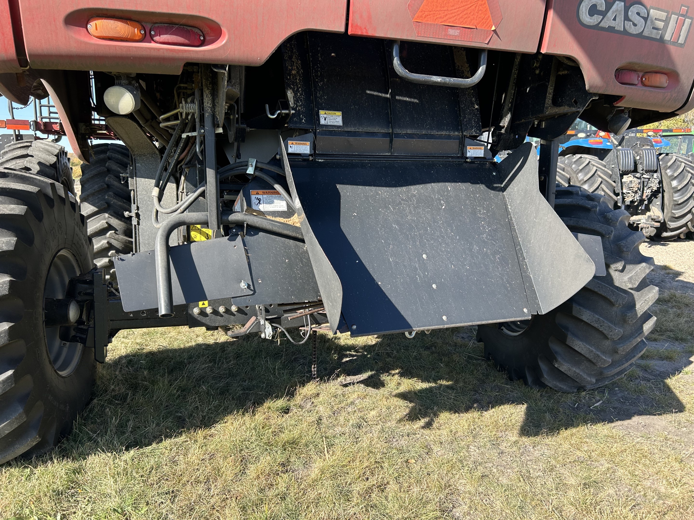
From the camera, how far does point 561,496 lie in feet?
7.31

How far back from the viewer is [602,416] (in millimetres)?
2936

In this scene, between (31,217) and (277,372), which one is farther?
(277,372)

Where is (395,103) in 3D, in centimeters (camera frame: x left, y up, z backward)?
(-25, 83, -266)

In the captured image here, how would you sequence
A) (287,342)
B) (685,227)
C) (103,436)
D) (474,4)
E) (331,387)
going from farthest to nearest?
1. (685,227)
2. (287,342)
3. (331,387)
4. (103,436)
5. (474,4)

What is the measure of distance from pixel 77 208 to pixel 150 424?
49.2 inches

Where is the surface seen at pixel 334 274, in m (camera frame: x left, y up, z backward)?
(0.04, -0.05, -1.80)

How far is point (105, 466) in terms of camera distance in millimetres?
2291

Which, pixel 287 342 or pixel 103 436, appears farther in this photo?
pixel 287 342

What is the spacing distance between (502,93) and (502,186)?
0.62 metres

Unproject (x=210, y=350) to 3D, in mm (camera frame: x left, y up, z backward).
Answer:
(1005, -672, -3715)

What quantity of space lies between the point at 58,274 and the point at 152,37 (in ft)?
4.76

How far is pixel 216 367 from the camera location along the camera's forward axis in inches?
135

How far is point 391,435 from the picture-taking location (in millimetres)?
2654

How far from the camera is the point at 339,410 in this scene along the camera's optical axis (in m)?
2.92

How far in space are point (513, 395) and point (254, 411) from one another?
1.58m

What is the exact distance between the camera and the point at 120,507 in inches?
81.7

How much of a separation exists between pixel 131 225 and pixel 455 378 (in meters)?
2.89

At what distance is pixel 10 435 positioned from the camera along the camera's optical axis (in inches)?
81.2

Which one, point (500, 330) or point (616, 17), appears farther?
point (500, 330)

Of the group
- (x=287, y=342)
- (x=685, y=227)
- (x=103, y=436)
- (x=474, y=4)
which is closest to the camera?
(x=474, y=4)

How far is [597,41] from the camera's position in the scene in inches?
84.7

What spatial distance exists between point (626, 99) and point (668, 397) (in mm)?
1979
